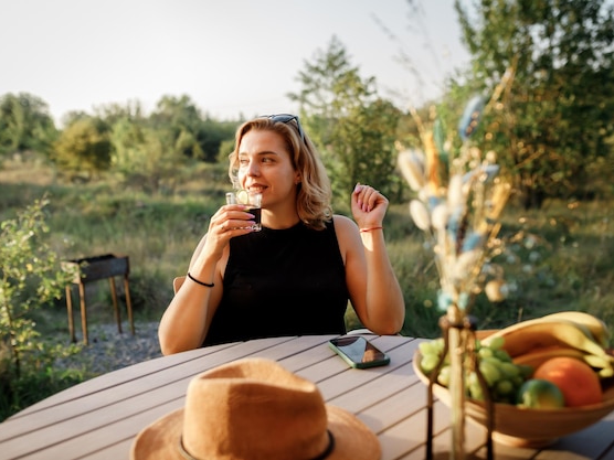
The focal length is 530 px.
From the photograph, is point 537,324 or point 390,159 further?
point 390,159

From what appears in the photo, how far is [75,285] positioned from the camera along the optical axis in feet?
20.4

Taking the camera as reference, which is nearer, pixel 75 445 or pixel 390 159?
pixel 75 445

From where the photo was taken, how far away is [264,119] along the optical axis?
2.27m

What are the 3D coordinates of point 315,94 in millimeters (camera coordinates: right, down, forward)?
(110, -1820, 7087)

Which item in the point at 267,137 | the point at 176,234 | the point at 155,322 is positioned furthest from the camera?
the point at 176,234

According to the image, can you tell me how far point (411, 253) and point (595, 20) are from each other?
5.42m

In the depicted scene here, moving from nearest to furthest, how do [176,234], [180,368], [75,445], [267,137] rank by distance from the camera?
[75,445] → [180,368] → [267,137] → [176,234]

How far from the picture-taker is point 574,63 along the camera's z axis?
27.3ft

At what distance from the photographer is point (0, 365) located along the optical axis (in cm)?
319

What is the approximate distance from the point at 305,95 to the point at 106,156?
12.6 metres

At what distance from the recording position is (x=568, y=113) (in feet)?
27.2

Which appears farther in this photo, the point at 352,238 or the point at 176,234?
the point at 176,234

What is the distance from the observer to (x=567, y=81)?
329 inches

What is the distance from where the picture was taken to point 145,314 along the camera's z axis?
18.8 feet

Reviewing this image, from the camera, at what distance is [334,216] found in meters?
2.44

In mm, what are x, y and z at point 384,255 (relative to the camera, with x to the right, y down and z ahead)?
(305, 100, 2076)

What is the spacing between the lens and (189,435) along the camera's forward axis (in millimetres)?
1063

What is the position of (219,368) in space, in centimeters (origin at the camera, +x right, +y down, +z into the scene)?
(-19, 30, 115)

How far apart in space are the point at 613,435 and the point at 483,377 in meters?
0.55

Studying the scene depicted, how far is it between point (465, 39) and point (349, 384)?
8239 mm

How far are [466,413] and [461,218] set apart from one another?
482mm

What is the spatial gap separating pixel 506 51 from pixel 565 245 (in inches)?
126
